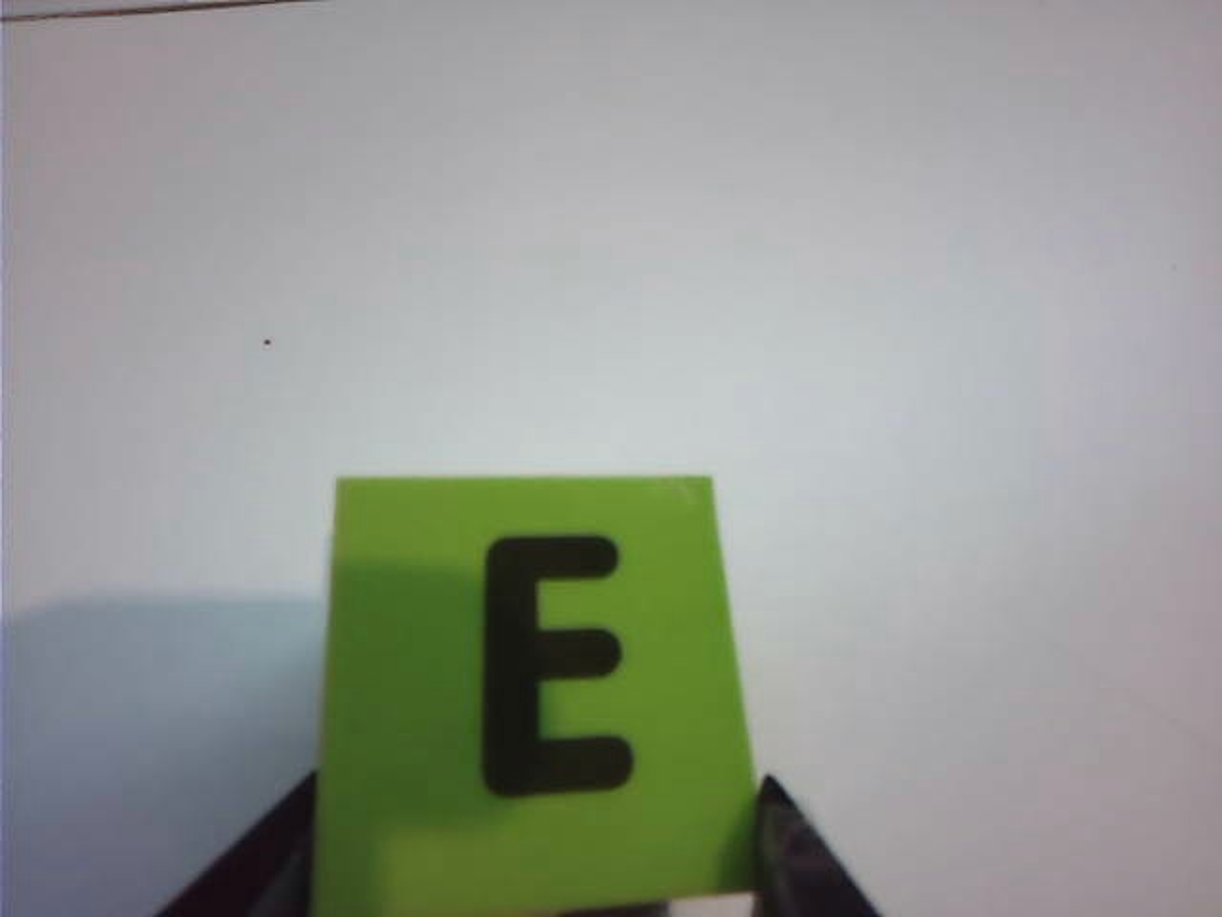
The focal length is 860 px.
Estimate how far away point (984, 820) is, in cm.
15.4
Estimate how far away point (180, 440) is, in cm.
16.1
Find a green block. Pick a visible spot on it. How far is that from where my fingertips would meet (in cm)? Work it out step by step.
Where the fingertips would meet: at (542, 808), depth ≈ 9.5 cm
Green block: at (451, 812), depth ≈ 9.4 cm
Ahead = object depth - fingertip depth = 9.4 - 9.5 = -0.1 cm
Right of the fingertips ≈ -1.0 cm
Down from the fingertips ≈ 0.0 cm
Straight-line distance = sqrt(ahead^2 + right^2 + down^2) = sqrt((-0.1)^2 + (-1.0)^2 + 0.0^2) = 1.0 cm
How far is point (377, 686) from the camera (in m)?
0.10
